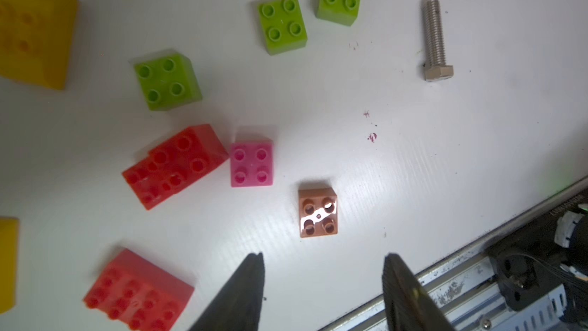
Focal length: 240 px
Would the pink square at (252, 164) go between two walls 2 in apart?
yes
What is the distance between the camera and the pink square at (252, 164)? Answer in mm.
181 mm or so.
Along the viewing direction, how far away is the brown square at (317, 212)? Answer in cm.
The depth is 19 cm.
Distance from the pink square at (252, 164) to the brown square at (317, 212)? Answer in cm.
~6 cm
